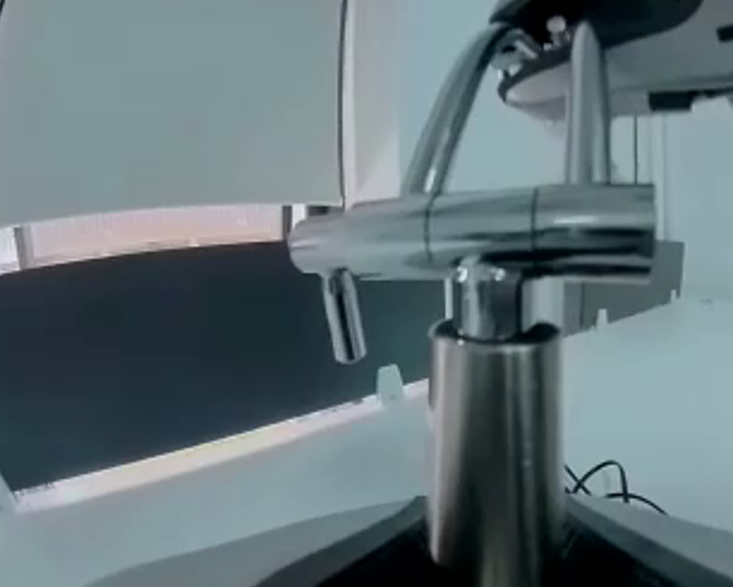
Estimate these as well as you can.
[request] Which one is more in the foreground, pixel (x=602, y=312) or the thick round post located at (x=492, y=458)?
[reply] the thick round post located at (x=492, y=458)
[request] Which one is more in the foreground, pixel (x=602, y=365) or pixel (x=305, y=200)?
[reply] pixel (x=602, y=365)
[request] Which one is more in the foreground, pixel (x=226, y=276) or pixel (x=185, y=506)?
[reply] pixel (x=185, y=506)
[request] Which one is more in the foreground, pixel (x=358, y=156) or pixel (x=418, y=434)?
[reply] pixel (x=418, y=434)
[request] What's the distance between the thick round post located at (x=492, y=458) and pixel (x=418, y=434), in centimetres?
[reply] 41.9 centimetres
